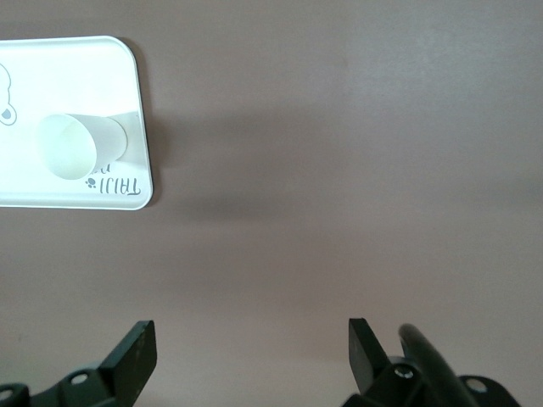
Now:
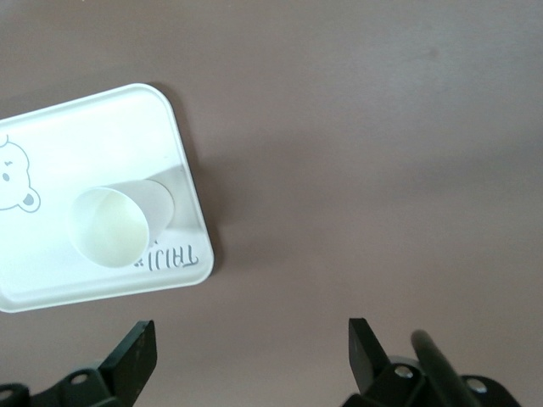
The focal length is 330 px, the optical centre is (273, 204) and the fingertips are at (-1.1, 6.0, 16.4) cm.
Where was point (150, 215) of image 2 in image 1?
[104, 146]
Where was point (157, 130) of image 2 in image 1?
[121, 78]
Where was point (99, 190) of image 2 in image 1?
[64, 116]
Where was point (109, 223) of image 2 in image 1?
[69, 145]
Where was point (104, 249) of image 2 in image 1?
[62, 165]
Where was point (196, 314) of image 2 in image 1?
[132, 235]
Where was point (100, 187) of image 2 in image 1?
[64, 114]
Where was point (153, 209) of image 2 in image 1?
[109, 142]
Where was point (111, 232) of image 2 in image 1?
[70, 153]
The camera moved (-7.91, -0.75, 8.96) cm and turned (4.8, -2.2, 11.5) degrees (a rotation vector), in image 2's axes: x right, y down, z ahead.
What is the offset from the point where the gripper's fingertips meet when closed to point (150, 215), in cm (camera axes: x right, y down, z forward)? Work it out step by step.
Match in image 1: (104, 146)
Lens distortion: small, but there's too little parallax to triangulate reliably
Depth ≈ 29.5 cm
Right of the camera = (x − centre x) × depth / focal length = (150 − 273) × 29.5 / 330 = -11.0 cm
Down from the camera = (y − centre y) × depth / focal length = (215 − 204) × 29.5 / 330 = 1.0 cm
From the fingertips = (right, down, depth) − fingertips = (-11.0, 1.0, 29.5) − (-1.1, 6.0, 16.4) = (-9.9, -5.0, 13.1) cm
Is that point where the fingertips would close? no
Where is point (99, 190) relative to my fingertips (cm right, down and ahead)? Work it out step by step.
Match in image 1: (64, 116)
Lens distortion: small, but there's too little parallax to triangulate reliably
Depth ≈ 29.5 cm
Right of the camera ≈ -15.7 cm
Down from the camera ≈ -1.3 cm
From the fingertips = (right, down, depth) − fingertips = (-15.7, -1.3, 29.5) − (-1.1, 6.0, 16.4) = (-14.6, -7.3, 13.1) cm
Is that point where the fingertips would close? no
